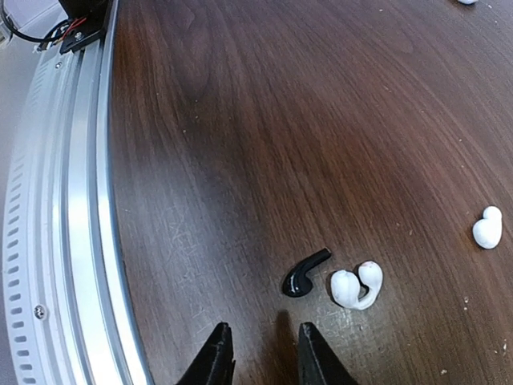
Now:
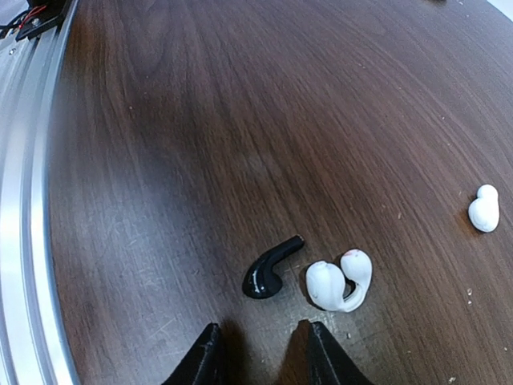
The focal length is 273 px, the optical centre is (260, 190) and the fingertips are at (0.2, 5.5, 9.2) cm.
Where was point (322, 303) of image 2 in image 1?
[342, 302]
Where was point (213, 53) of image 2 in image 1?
[255, 77]
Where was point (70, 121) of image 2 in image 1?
[129, 141]
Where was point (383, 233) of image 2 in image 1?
[395, 248]
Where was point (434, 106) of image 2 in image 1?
[453, 128]
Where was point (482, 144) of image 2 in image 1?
[495, 165]
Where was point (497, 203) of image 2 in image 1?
[500, 223]
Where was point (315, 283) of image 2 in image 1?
[337, 287]
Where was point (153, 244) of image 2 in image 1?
[211, 252]
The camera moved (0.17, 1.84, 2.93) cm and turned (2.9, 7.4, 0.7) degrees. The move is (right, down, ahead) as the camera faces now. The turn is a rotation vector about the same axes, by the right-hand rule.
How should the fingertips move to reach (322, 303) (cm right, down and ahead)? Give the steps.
Match in image 1: (342, 302)
Lens distortion: too large to triangulate
Depth ≈ 9.7 cm
Right of the camera ≈ 2.4 cm
Down from the camera ≈ 4.4 cm
From the fingertips = (right, down, depth) - fingertips = (2.4, 4.4, 9.7) - (0.2, 5.5, 9.2) = (2.2, -1.1, 0.5) cm
Between the fingers? maybe
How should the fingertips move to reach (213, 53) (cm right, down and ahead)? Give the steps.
Match in image 1: (255, 77)
Lens distortion: too large to triangulate
Depth ≈ 17.0 cm
Right of the camera ≈ -3.2 cm
Down from the camera ≈ -9.5 cm
From the fingertips = (right, down, depth) - fingertips = (-3.2, -9.5, 17.0) - (0.2, 5.5, 9.2) = (-3.4, -15.0, 7.8) cm
Between the fingers? no
